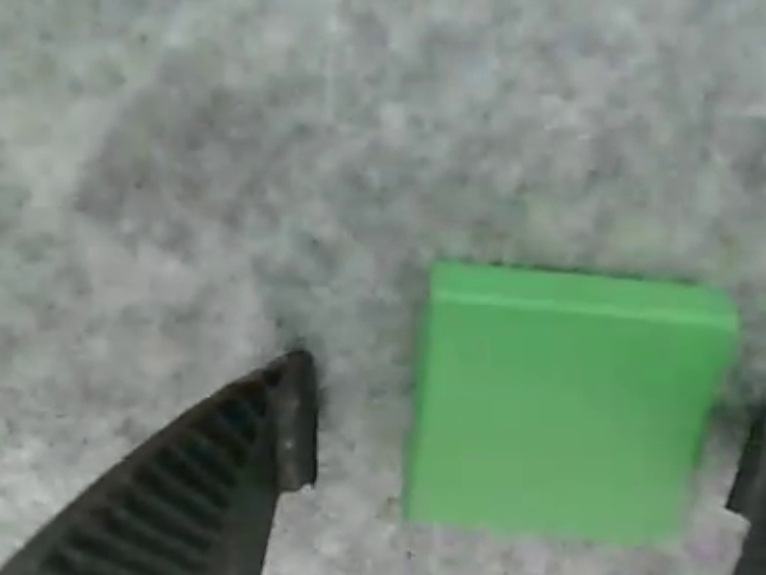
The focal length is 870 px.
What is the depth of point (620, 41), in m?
0.092
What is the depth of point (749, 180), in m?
0.099
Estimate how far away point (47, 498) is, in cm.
12.6
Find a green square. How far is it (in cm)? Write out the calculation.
Location: (568, 386)
Endpoints: (418, 388), (706, 420)
Size in the image = √((706 - 418)² + (420 - 388)²) = 290 px
Real size ≈ 3.5 cm
Depth = focal length × real size / size in the image = 870 × 3.5 / 290 = 10.5 cm
